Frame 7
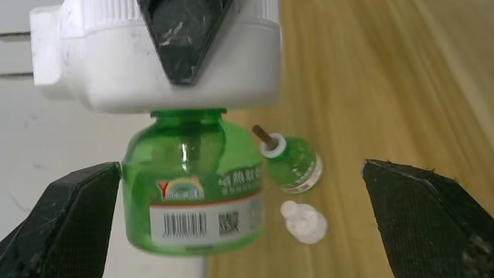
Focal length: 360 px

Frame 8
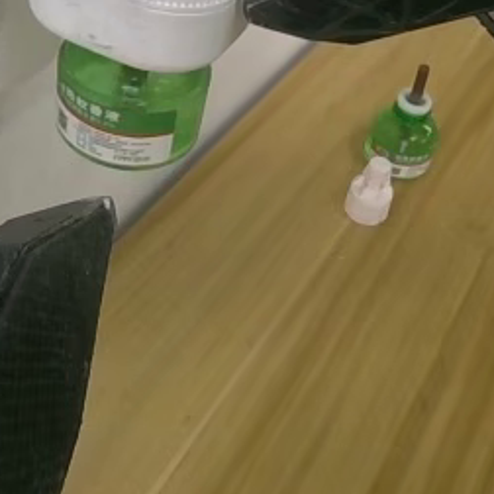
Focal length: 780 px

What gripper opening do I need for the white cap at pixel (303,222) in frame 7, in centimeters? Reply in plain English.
roughly 2.8 cm
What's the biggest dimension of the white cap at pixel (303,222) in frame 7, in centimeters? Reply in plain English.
About 4.0 cm, I think.
